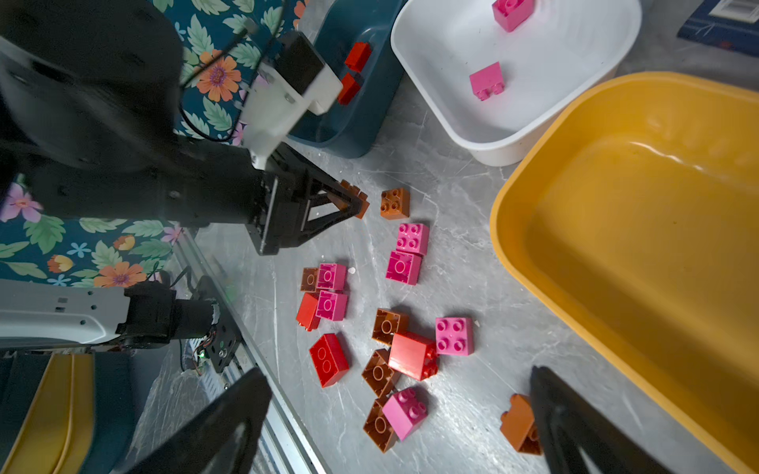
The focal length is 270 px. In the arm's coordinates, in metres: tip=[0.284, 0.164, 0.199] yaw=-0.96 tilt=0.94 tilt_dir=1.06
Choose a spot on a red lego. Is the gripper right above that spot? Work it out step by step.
Red lego: pixel (328, 358)
Where the gripper would land: (500, 356)
Gap right in the picture ≈ -0.199 m
Gap up in the picture ≈ -0.010 m
Picture right, in the arm's axes = (cos(yaw), sin(yaw)) = (cos(-0.96), sin(-0.96)) = (0.574, -0.819)
Picture up, in the arm's axes = (-sin(yaw), cos(yaw)) = (0.819, 0.574)
Move = gap right * picture right + gap up * picture up = -0.199 * (0.574, -0.819) + (-0.010) * (0.819, 0.574) = (-0.122, 0.157) m
Goal = tip + move = (0.284, 0.164) + (-0.122, 0.157) = (0.162, 0.321) m
Distance to move = sqrt((-0.122)^2 + 0.157^2) = 0.199 m
Lined up (within 0.02 m)? 0.199 >= 0.02, so no
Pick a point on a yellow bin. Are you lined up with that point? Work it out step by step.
Yellow bin: pixel (625, 214)
Where the gripper would land: (500, 356)
Gap right in the picture ≈ 0.113 m
Gap up in the picture ≈ 0.105 m
Picture right, in the arm's axes = (cos(yaw), sin(yaw)) = (cos(-0.96), sin(-0.96)) = (0.574, -0.819)
Picture up, in the arm's axes = (-sin(yaw), cos(yaw)) = (0.819, 0.574)
Move = gap right * picture right + gap up * picture up = 0.113 * (0.574, -0.819) + 0.105 * (0.819, 0.574) = (0.151, -0.032) m
Goal = tip + move = (0.284, 0.164) + (0.151, -0.032) = (0.435, 0.132) m
Distance to move = sqrt(0.151^2 + (-0.032)^2) = 0.154 m
Lined up (within 0.02 m)? 0.154 >= 0.02, so no
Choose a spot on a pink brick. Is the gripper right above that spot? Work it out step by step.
Pink brick: pixel (404, 412)
Where the gripper would land: (500, 356)
Gap right in the picture ≈ -0.086 m
Gap up in the picture ≈ -0.048 m
Picture right, in the arm's axes = (cos(yaw), sin(yaw)) = (cos(-0.96), sin(-0.96)) = (0.574, -0.819)
Picture up, in the arm's axes = (-sin(yaw), cos(yaw)) = (0.819, 0.574)
Move = gap right * picture right + gap up * picture up = -0.086 * (0.574, -0.819) + (-0.048) * (0.819, 0.574) = (-0.089, 0.043) m
Goal = tip + move = (0.284, 0.164) + (-0.089, 0.043) = (0.195, 0.207) m
Distance to move = sqrt((-0.089)^2 + 0.043^2) = 0.099 m
Lined up (within 0.02 m)? 0.099 >= 0.02, so no
